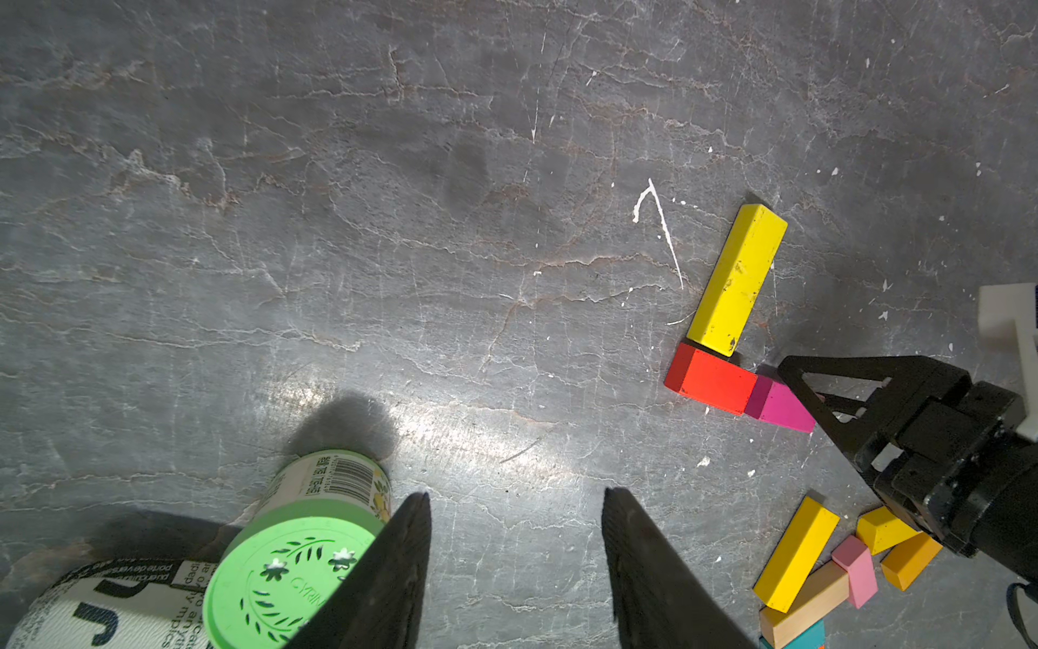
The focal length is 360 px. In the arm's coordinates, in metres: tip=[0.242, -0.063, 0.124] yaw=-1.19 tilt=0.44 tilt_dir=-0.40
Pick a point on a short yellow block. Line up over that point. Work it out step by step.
Short yellow block: at (884, 530)
Where the gripper would land: (453, 378)
Gap right in the image ≈ 0.385 m
Gap up in the image ≈ -0.174 m
Image right, in the arm's axes = (cos(yaw), sin(yaw)) = (cos(-1.19), sin(-1.19)) = (0.372, -0.928)
Image up, in the arm's axes = (-sin(yaw), cos(yaw)) = (0.928, 0.372)
Move = gap right × image right + gap up × image up = 0.385 × (0.372, -0.928) + (-0.174) × (0.928, 0.372) = (-0.018, -0.422) m
Target = tip + move = (0.242, -0.063) + (-0.018, -0.422) = (0.224, -0.485) m
Length of the move = √((-0.018)² + (-0.422)²) = 0.422 m
Already lined up (within 0.02 m)? 0.422 ≥ 0.02, so no
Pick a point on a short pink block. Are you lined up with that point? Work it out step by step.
Short pink block: at (852, 555)
Where the gripper would land: (453, 378)
Gap right in the image ≈ 0.354 m
Gap up in the image ≈ -0.193 m
Image right, in the arm's axes = (cos(yaw), sin(yaw)) = (cos(-1.19), sin(-1.19)) = (0.372, -0.928)
Image up, in the arm's axes = (-sin(yaw), cos(yaw)) = (0.928, 0.372)
Move = gap right × image right + gap up × image up = 0.354 × (0.372, -0.928) + (-0.193) × (0.928, 0.372) = (-0.047, -0.400) m
Target = tip + move = (0.242, -0.063) + (-0.047, -0.400) = (0.195, -0.463) m
Length of the move = √((-0.047)² + (-0.400)²) = 0.403 m
Lined up (within 0.02 m)? 0.403 ≥ 0.02, so no
